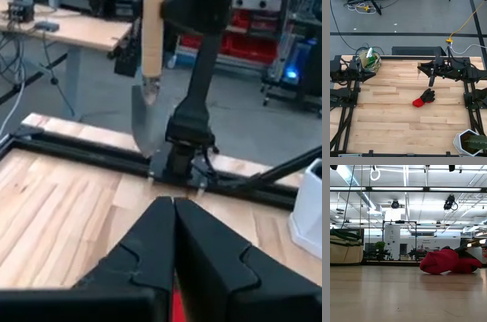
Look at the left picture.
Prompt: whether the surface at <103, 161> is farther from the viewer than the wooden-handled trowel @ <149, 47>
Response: Yes

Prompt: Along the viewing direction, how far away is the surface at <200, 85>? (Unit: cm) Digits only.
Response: 75.4

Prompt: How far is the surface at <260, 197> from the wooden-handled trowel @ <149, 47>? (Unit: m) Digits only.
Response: 0.583

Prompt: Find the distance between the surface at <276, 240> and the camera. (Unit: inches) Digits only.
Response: 28.6

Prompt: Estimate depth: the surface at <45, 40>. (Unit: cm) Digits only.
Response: 200.7

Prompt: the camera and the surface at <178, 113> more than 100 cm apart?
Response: No

